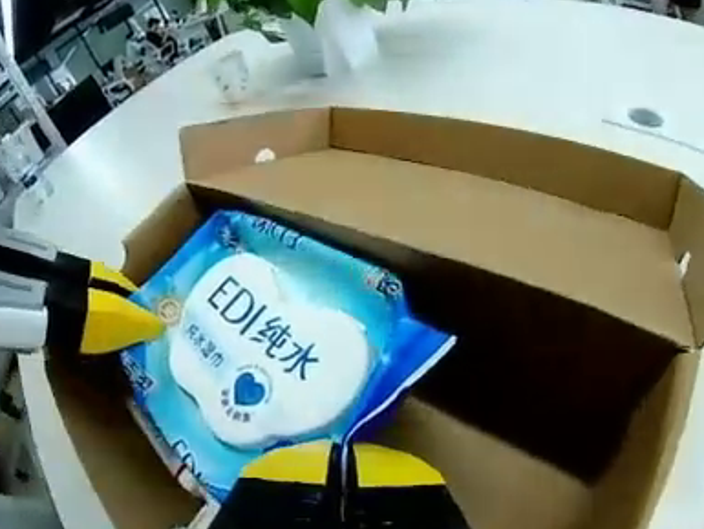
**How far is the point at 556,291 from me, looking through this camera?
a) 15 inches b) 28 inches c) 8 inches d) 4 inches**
d

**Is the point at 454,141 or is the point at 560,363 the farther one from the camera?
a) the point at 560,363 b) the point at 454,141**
b

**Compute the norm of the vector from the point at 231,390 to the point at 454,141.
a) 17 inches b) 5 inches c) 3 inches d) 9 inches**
d

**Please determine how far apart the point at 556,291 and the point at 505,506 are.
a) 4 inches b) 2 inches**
a

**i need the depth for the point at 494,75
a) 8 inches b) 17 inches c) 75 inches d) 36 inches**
b

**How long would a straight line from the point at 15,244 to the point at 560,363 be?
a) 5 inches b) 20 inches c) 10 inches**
c

